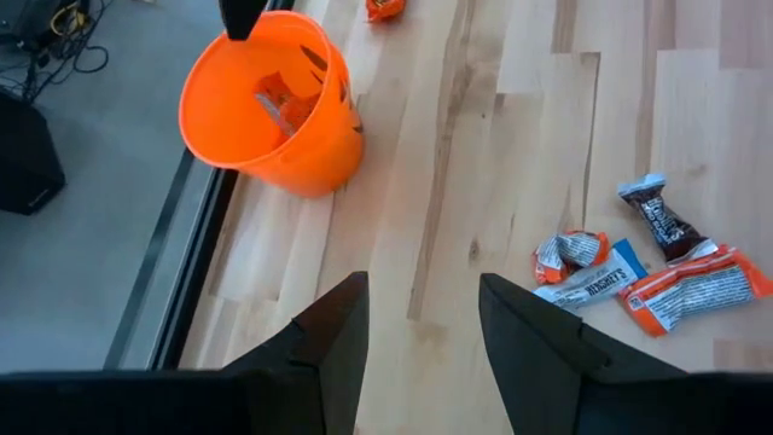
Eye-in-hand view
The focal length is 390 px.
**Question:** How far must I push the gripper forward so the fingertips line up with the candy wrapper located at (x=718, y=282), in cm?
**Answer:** 13.8

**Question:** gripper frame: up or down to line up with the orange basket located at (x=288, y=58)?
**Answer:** up

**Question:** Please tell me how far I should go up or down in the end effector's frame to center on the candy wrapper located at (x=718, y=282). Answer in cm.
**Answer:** 7.3 down

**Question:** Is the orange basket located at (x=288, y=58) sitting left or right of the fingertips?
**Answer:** left

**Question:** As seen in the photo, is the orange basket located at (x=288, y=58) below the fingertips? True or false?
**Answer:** false

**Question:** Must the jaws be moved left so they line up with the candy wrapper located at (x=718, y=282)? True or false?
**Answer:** false

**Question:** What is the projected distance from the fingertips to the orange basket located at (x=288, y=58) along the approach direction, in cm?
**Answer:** 30.9

